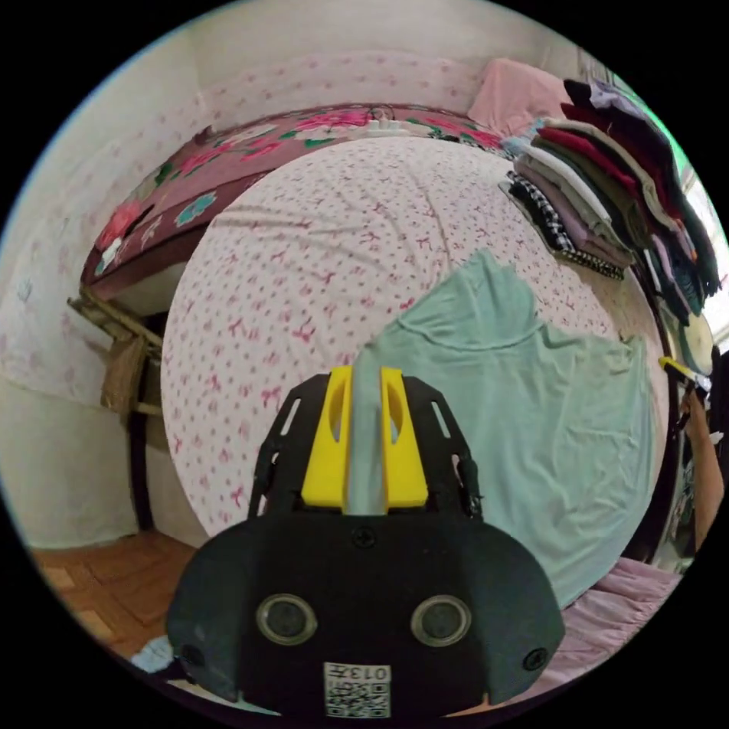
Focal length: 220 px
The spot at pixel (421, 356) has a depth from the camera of 7.9 inches.
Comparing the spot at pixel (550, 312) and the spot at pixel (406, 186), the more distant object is the spot at pixel (406, 186).
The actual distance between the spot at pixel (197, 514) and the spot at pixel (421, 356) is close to 11.9 inches.
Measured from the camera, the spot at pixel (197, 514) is 6.4 inches away.
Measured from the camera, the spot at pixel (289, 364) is 8.2 inches away.
